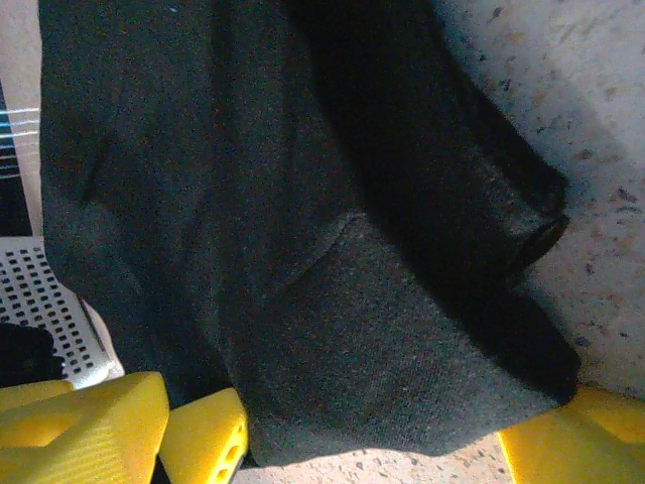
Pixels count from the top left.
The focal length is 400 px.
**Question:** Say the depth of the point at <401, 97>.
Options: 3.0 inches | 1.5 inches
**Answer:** 3.0 inches

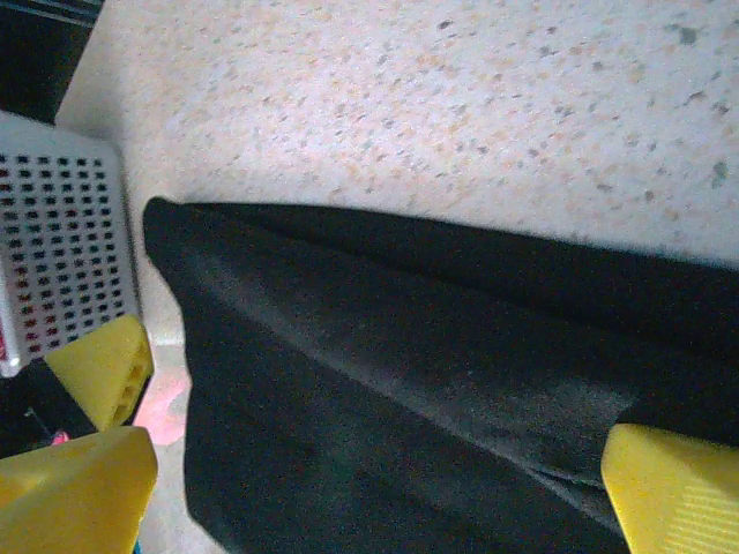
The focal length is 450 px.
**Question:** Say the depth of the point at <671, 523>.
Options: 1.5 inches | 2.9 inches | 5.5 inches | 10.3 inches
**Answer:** 2.9 inches

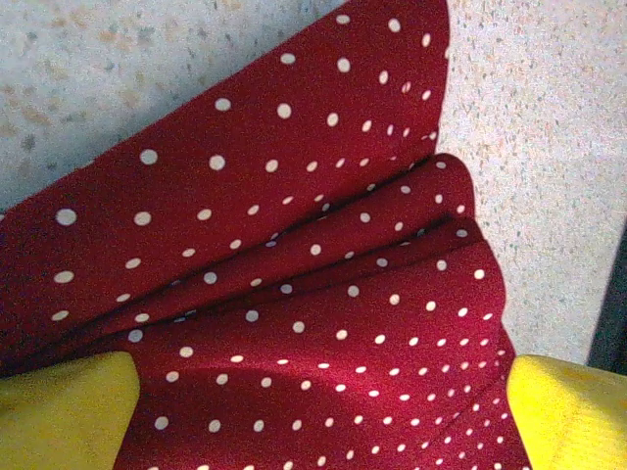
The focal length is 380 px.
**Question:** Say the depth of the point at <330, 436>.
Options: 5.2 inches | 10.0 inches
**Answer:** 5.2 inches

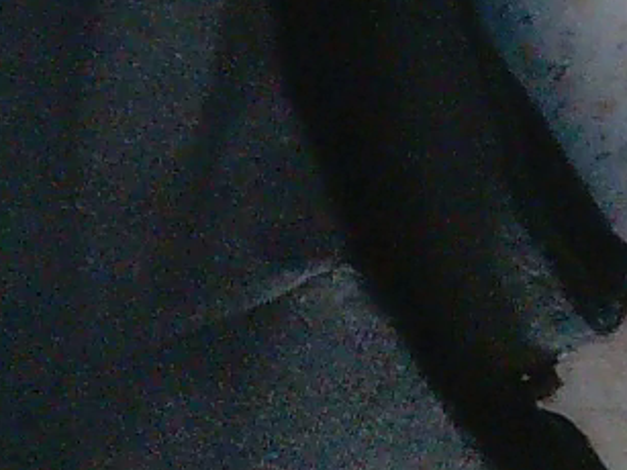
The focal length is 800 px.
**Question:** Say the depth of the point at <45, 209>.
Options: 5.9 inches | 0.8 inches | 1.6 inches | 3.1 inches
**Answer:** 5.9 inches

